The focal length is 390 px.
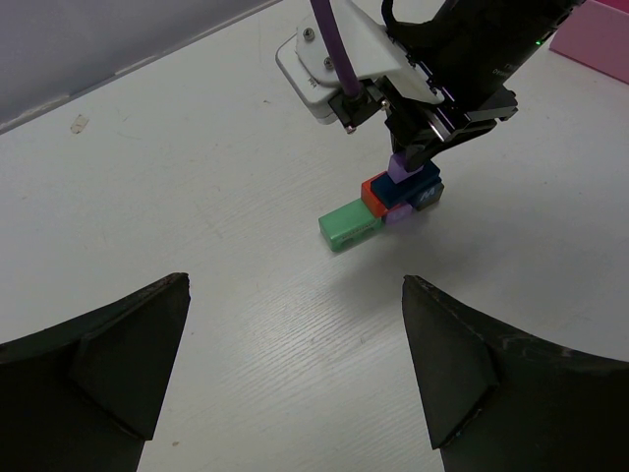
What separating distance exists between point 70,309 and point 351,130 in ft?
1.276

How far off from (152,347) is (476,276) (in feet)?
1.138

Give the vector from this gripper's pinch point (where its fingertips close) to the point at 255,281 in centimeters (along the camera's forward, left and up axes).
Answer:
(26.3, 5.0, -2.8)

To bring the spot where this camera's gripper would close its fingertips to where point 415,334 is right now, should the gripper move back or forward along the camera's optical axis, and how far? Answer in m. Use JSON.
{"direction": "back", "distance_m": 0.019}

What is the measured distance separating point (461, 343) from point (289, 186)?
0.378 metres

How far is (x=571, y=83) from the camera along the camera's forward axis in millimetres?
467

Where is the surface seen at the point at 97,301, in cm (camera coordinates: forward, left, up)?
(42.5, 23.2, -6.8)

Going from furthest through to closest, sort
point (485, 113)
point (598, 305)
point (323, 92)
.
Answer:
point (598, 305) → point (485, 113) → point (323, 92)

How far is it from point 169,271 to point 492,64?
1.187ft

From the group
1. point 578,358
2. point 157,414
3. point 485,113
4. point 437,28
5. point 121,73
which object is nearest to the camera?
point 578,358

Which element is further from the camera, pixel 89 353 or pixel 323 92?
pixel 323 92

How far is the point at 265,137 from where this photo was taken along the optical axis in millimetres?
487

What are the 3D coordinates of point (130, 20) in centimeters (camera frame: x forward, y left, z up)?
(53.6, 24.9, 30.9)

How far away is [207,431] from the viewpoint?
360mm

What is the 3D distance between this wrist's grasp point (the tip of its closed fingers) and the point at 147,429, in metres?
0.068

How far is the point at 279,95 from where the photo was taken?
512mm

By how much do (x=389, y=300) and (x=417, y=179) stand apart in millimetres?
122

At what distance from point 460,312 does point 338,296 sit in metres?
0.297

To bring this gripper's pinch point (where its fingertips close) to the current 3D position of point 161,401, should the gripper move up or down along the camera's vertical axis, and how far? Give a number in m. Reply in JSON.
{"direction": "down", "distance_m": 0.036}

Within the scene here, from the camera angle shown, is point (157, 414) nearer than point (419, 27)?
Yes

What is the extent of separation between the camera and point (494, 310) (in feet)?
1.222

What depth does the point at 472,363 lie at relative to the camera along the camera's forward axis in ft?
0.279

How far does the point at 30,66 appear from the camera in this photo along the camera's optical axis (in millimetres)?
526

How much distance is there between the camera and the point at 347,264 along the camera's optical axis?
409 mm

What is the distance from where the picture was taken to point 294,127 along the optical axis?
1.599 ft

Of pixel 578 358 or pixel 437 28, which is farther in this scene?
pixel 437 28

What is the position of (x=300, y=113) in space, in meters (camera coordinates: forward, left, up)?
(0.495, 0.009, 0.162)
